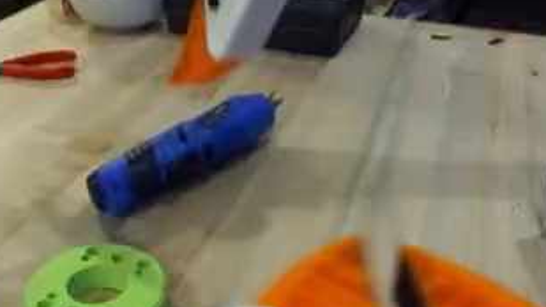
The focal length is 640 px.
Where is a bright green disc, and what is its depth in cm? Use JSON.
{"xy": [98, 286], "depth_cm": 42.2}
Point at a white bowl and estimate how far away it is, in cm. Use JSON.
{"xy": [121, 6], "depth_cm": 80.8}
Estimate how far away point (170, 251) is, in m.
0.465
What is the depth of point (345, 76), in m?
0.740
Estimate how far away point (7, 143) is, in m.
0.595
